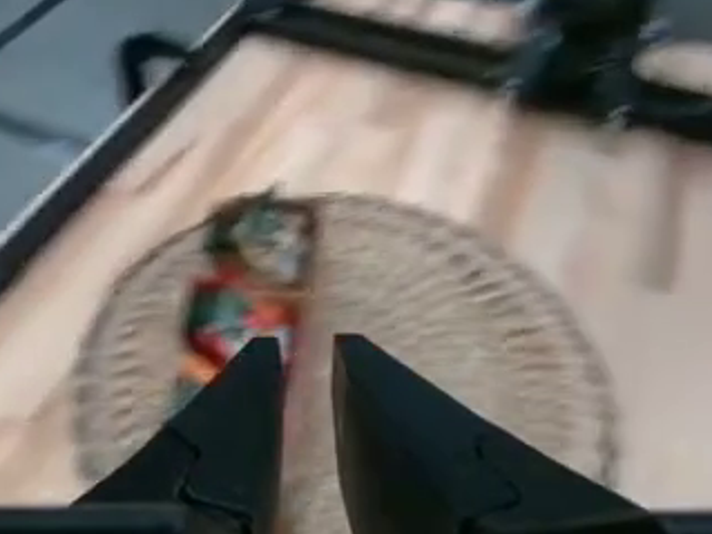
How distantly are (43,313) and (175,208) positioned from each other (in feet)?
0.507

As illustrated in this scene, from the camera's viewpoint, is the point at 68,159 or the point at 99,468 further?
the point at 68,159

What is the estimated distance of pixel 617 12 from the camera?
0.702m

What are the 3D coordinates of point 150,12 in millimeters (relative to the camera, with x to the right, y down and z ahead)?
(-704, -874, 2377)

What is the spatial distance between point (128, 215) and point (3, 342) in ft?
0.528

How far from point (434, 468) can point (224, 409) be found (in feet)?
0.077

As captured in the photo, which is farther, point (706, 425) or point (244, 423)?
point (706, 425)

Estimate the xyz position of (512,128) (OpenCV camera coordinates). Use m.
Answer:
(0.154, -0.140, 0.759)

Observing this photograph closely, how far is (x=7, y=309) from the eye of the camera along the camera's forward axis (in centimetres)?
53.8

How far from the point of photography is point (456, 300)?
0.590 meters

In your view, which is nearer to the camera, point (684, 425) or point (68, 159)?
point (684, 425)

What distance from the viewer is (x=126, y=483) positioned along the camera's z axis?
6.2 cm

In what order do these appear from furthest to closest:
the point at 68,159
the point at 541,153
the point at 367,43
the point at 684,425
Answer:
1. the point at 68,159
2. the point at 367,43
3. the point at 541,153
4. the point at 684,425

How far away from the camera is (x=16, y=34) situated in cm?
223.9

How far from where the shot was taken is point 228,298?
1.565 feet

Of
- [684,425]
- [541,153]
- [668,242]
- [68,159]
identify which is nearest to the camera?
[684,425]

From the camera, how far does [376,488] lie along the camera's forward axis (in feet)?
0.270

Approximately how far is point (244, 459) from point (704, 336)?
59.4 centimetres

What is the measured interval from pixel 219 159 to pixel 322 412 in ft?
0.953

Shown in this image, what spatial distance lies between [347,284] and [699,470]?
0.885 feet

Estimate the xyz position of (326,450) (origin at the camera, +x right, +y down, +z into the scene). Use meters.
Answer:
(-0.021, 0.122, 0.489)

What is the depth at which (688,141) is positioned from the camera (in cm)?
76.4

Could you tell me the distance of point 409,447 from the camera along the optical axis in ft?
0.235
